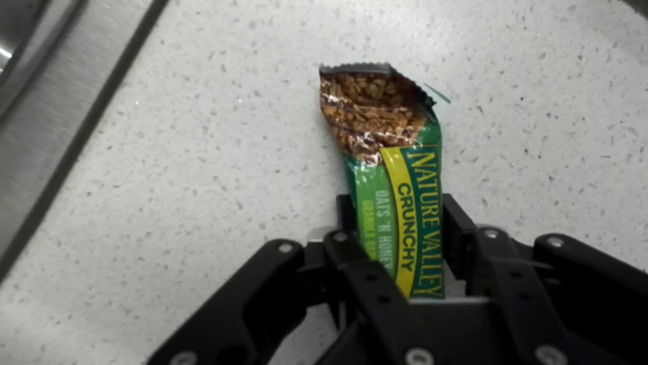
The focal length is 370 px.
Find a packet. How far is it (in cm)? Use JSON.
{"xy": [376, 105], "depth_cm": 15.3}
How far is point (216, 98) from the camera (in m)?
0.17
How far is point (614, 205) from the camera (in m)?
0.17
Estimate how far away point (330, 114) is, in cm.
15.4
